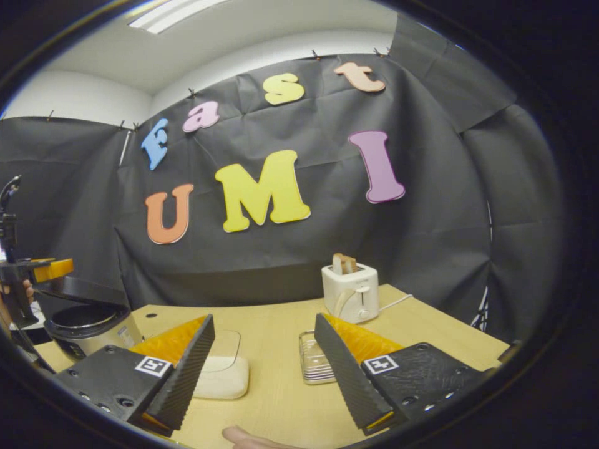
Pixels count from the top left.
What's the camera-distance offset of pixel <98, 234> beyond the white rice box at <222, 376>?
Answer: roughly 45.2 centimeters
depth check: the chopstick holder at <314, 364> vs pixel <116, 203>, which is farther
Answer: pixel <116, 203>
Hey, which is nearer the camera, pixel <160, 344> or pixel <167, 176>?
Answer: pixel <160, 344>
